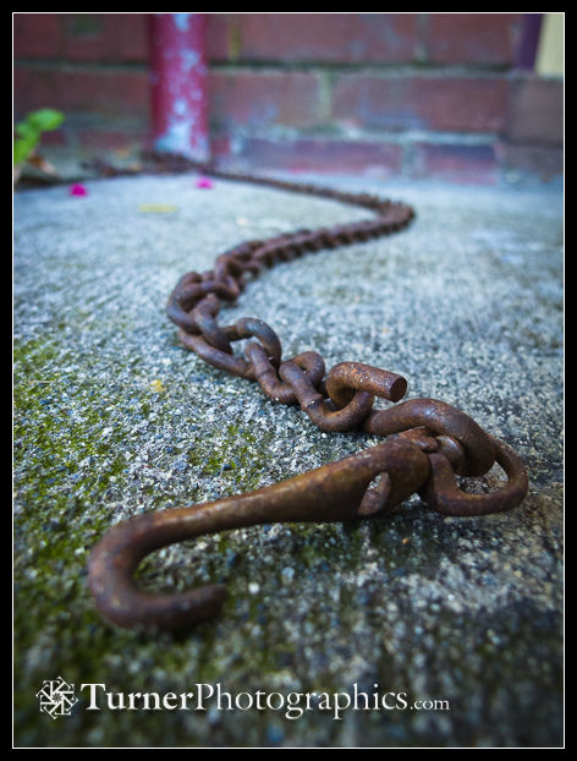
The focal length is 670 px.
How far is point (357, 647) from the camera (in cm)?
16.9
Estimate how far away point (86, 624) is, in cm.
16.9
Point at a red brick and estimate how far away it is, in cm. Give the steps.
Position in the image: (313, 36)
Edges: (208, 36), (416, 38)
Apparent span = sqrt((416 - 208)^2 + (38 - 36)^2) = 208 px
Actual span ≈ 19.4 cm
Distance = focal length * actual span / apparent span = 670 * 19.4 / 208 = 62.5 cm
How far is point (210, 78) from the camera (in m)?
0.653
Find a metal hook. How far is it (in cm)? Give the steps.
Position in the image: (242, 512)
Edges: (93, 592), (423, 453)
Apparent span = sqrt((423 - 93)^2 + (592 - 453)^2) = 358 px
Actual span ≈ 9.2 cm
Distance = focal length * actual span / apparent span = 670 * 9.2 / 358 = 17.2 cm
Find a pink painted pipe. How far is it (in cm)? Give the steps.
Position in the image: (179, 85)
Edges: (175, 14), (183, 154)
Apparent span = sqrt((183 - 175)^2 + (154 - 14)^2) = 140 px
Actual span ≈ 13.1 cm
Distance = focal length * actual span / apparent span = 670 * 13.1 / 140 = 62.7 cm
